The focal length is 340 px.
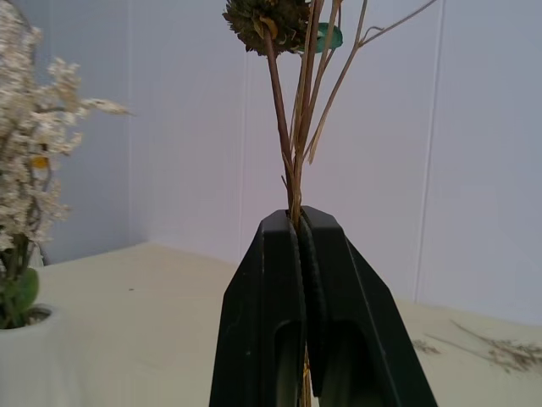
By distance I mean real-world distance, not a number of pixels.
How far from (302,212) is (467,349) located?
1.562ft

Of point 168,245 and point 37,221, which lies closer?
point 37,221

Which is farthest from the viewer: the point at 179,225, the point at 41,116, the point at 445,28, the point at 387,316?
the point at 179,225

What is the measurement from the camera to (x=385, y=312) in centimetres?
6.2

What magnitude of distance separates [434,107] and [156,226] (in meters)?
0.674

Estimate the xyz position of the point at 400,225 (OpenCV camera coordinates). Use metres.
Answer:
(0.232, 0.040, 0.576)

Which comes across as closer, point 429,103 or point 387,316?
point 387,316

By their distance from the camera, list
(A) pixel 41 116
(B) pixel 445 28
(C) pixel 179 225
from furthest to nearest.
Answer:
(C) pixel 179 225
(B) pixel 445 28
(A) pixel 41 116

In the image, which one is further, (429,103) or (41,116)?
(429,103)

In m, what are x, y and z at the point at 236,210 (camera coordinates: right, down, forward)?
(-0.066, 0.017, 0.736)

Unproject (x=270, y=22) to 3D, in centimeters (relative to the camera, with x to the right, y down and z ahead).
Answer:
(0.1, -5.6, 10.3)

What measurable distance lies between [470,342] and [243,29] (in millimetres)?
518

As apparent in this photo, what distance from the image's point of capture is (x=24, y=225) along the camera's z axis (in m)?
0.179

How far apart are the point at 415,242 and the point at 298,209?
0.543 metres

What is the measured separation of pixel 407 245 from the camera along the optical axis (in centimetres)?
57.5

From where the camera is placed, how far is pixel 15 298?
19.2cm

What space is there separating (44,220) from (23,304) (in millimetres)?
58

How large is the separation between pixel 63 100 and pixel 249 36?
14.1cm

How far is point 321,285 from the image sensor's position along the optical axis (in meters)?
0.064

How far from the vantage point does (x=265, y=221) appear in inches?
3.22

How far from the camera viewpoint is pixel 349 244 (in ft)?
0.239

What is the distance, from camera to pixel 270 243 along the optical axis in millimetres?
72

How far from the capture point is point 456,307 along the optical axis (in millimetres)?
551
